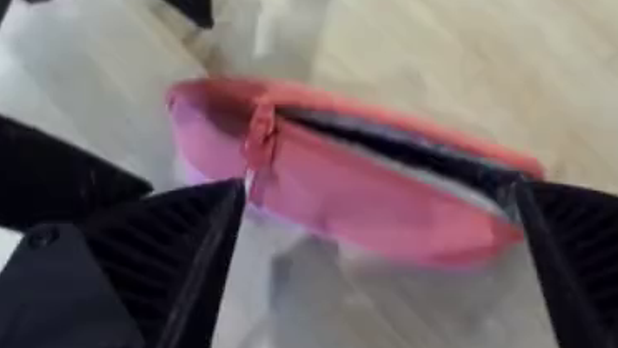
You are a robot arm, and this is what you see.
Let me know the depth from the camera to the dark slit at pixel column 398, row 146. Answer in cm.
32.6 centimeters

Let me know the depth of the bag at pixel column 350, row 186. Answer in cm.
33.5 centimeters

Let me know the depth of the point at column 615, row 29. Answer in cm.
41.2 centimeters

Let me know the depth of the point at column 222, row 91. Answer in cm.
34.0 centimeters

